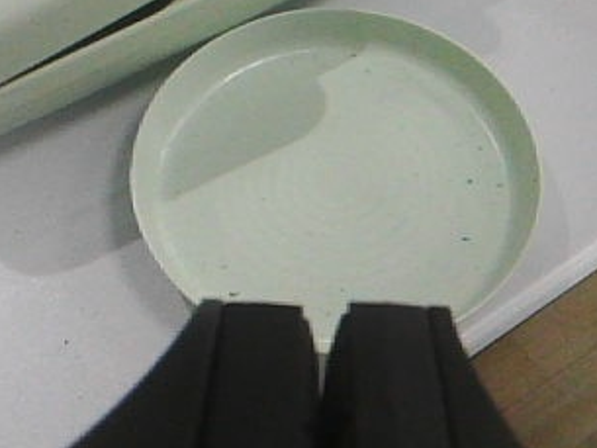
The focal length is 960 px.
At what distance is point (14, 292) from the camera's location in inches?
16.82

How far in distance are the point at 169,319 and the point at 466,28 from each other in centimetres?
22.0

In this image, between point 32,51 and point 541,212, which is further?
point 541,212

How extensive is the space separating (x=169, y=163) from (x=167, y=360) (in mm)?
355

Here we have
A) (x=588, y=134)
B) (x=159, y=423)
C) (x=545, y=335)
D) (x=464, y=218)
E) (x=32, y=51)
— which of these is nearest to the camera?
(x=159, y=423)

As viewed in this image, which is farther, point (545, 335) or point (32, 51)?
point (545, 335)

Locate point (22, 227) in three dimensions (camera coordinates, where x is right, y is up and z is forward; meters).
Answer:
(-0.125, -0.001, 0.442)

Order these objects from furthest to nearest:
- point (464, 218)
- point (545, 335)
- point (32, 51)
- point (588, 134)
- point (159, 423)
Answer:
point (545, 335)
point (588, 134)
point (464, 218)
point (32, 51)
point (159, 423)

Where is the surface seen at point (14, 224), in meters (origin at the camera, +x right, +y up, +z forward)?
(-0.129, 0.000, 0.444)

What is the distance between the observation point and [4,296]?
42.7 centimetres

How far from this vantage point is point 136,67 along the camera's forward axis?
1.463 feet

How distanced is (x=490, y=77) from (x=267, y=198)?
124 millimetres

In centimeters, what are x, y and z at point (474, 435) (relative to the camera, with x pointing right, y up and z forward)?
(1.6, -1.9, 9.0)

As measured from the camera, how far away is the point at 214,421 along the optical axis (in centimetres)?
9.2

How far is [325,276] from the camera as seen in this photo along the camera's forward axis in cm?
42.4

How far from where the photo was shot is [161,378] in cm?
9.7

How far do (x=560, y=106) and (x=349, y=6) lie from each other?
123mm

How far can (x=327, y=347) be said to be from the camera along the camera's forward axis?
405mm

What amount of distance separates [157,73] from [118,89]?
0.068 feet

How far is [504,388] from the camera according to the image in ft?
3.994

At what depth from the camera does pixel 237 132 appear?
0.461m

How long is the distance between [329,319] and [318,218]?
50 mm

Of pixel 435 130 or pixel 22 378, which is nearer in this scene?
pixel 22 378
